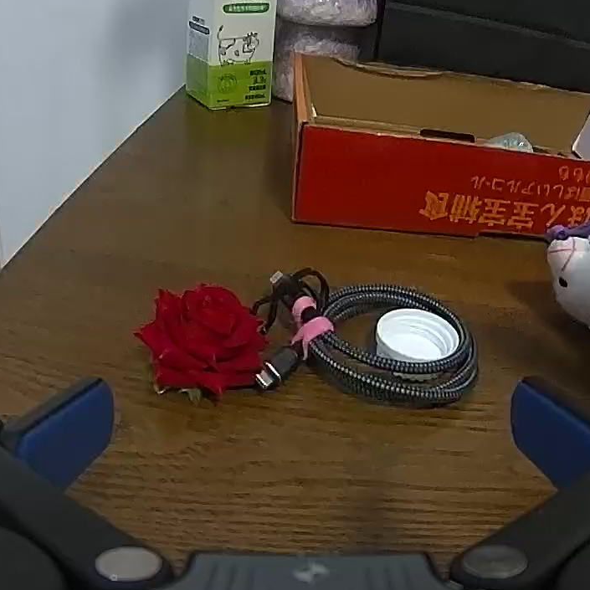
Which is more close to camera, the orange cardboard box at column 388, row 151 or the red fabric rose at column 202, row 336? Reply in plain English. The nearer to the camera, of the orange cardboard box at column 388, row 151 and the red fabric rose at column 202, row 336, is the red fabric rose.
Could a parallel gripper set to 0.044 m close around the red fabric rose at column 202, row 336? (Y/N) N
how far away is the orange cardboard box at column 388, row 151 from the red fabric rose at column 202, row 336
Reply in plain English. The estimated distance from the orange cardboard box at column 388, row 151 to the red fabric rose at column 202, row 336 is 19.1 cm.
